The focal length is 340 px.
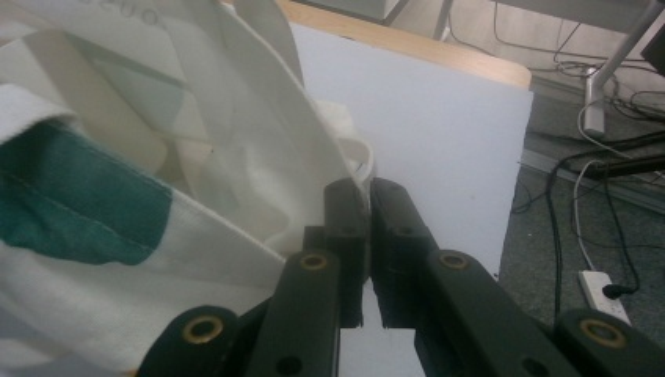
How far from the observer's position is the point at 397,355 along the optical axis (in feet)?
0.706

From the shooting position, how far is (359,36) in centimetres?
48.9

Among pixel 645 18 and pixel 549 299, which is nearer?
pixel 549 299

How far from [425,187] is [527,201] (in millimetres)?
1019

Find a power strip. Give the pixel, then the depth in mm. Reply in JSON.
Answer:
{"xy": [604, 286], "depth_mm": 949}

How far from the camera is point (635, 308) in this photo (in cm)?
92.3

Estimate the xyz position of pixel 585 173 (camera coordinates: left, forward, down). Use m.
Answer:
(-0.889, 1.185, -0.050)

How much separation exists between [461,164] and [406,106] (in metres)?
0.091

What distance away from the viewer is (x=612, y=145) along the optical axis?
51.62 inches

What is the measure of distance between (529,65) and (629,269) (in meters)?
1.059

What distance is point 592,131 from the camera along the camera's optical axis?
131.5 cm

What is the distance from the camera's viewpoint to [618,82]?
5.193 ft

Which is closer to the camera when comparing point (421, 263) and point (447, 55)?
point (421, 263)

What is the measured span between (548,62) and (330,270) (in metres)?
2.030

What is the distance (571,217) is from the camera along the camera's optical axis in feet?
3.586

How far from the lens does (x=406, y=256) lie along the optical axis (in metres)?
0.077

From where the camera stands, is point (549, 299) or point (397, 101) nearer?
point (397, 101)

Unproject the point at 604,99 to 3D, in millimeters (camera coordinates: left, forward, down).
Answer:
(-1203, 1492, -388)
